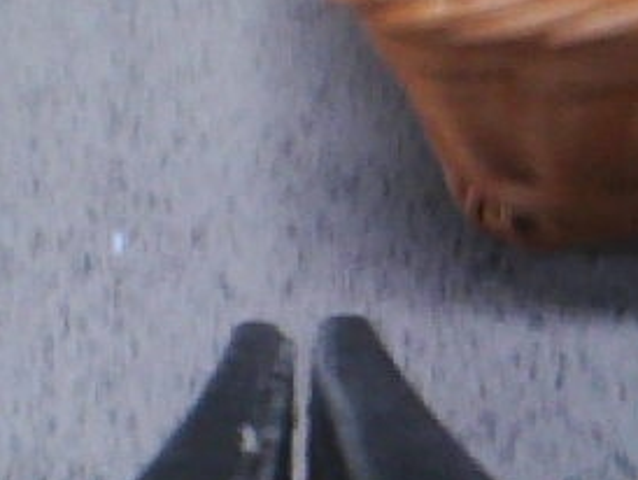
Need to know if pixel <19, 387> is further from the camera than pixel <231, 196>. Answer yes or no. No.
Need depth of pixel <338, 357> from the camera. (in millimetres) 101 millimetres.
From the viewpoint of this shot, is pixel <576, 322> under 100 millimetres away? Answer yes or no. No.
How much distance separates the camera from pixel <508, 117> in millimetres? Roughly 178 millimetres from the viewpoint.
